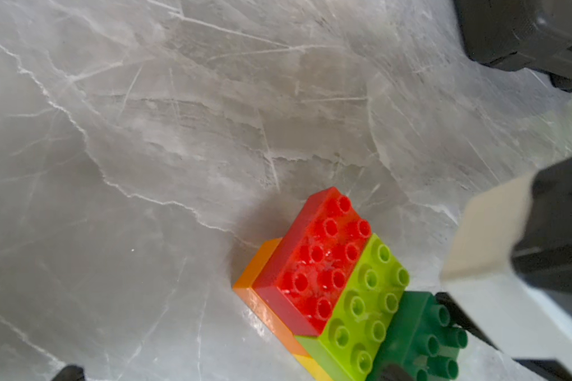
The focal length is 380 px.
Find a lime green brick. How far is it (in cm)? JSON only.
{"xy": [342, 350], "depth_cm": 17.3}
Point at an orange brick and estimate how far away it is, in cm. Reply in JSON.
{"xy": [241, 287], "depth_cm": 19.0}
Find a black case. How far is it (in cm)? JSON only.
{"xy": [544, 16], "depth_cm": 31.0}
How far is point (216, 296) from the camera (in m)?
0.19
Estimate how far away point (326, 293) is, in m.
0.18
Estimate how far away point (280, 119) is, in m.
0.24
